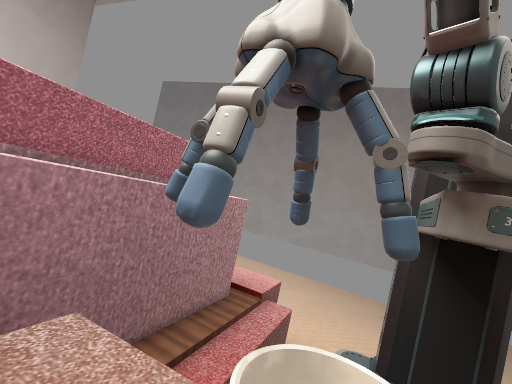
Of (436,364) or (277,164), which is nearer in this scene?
(436,364)

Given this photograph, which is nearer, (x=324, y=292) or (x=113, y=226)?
(x=113, y=226)

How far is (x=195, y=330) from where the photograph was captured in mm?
651

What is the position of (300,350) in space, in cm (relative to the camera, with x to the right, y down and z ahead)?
(2.5, 9.0, 15.4)

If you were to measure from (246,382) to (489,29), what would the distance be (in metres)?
0.512

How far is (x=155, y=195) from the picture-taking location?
52.8cm

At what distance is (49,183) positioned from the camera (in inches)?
13.98

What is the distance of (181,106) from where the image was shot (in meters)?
5.943

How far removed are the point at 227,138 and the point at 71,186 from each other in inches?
13.88

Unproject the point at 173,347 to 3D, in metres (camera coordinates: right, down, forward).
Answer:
(-0.173, 0.326, 0.567)

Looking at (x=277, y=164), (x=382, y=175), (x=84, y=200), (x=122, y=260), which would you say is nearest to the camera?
(x=382, y=175)

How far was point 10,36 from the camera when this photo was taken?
2705 mm

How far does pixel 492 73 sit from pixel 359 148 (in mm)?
4275

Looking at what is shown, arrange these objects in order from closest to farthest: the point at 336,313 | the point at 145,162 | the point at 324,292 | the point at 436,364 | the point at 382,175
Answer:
the point at 382,175 → the point at 145,162 → the point at 436,364 → the point at 336,313 → the point at 324,292

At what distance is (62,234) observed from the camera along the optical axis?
38.3 cm

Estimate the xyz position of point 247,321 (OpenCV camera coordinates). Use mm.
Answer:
(-25, 383, 801)

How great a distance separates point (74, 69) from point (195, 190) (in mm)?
4117

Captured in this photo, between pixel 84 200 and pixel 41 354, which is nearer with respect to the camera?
pixel 41 354

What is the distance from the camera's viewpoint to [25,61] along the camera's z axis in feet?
9.347

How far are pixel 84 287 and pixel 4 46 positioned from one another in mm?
3538

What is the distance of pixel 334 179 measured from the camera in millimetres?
4481

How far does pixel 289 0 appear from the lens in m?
0.193

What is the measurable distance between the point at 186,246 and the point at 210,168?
563 millimetres
